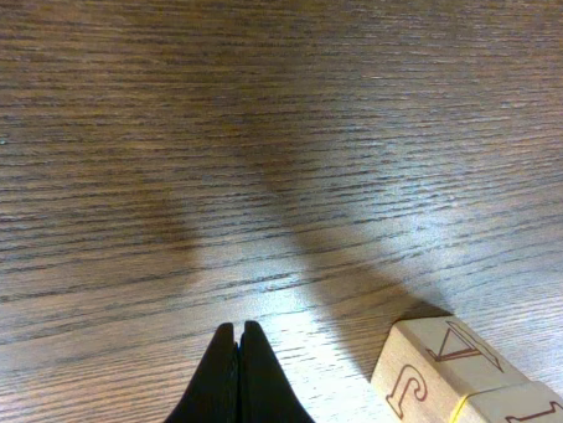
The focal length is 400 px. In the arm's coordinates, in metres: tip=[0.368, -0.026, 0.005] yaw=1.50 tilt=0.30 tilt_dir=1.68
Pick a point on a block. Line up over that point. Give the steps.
Block: pixel (438, 365)
Spot straight below the gripper: (222, 301)
Gap right in the image ≈ 0.062 m
Gap up in the image ≈ -0.023 m
Image right, in the arm's axes = (cos(yaw), sin(yaw)) = (cos(1.50), sin(1.50)) = (0.071, 0.997)
Image up, in the arm's axes = (-sin(yaw), cos(yaw)) = (-0.997, 0.071)
Move = gap right × image right + gap up × image up = 0.062 × (0.071, 0.997) + (-0.023) × (-0.997, 0.071) = (0.027, 0.060) m
Goal = tip + move = (0.368, -0.026) + (0.027, 0.060) = (0.395, 0.034) m
Length of the move = √(0.027² + 0.060²) = 0.066 m
Lined up to begin with (within 0.02 m)? 0.066 ≥ 0.02, so no
